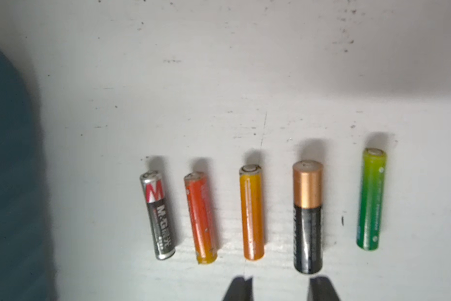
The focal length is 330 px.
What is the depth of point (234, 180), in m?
0.161
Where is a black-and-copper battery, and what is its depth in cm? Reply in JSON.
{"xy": [308, 170], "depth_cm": 14.3}
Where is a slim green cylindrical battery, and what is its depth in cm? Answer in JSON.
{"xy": [374, 155], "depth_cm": 14.2}
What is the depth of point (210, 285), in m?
0.176
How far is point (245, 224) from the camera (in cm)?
15.6
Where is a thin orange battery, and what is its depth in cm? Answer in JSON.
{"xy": [195, 180], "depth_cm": 15.5}
